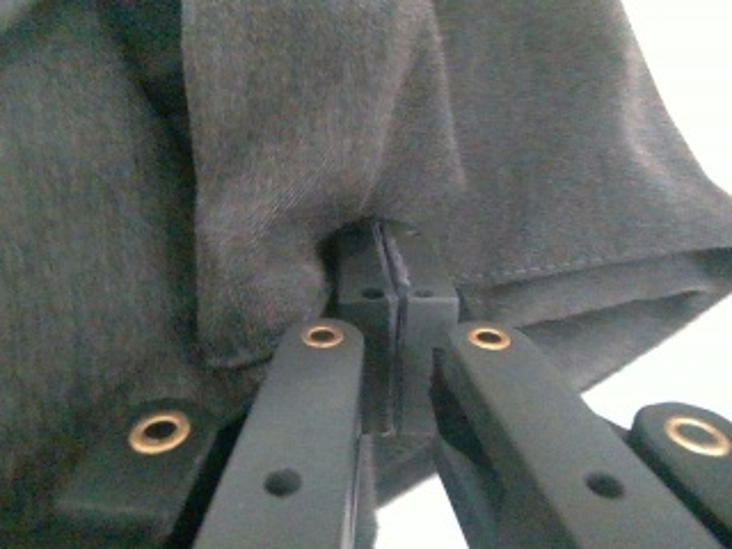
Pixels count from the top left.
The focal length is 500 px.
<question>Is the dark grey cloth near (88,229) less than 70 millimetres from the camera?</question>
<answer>no</answer>
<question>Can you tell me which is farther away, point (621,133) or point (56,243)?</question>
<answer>point (621,133)</answer>
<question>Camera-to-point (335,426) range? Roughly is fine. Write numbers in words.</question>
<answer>sixty millimetres</answer>
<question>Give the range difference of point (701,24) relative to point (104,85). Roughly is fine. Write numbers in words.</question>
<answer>one hundred forty-eight millimetres</answer>
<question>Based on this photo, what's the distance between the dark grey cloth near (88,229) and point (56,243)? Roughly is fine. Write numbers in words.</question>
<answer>six millimetres</answer>
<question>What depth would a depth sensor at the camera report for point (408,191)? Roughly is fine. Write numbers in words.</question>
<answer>one hundred fifty millimetres</answer>
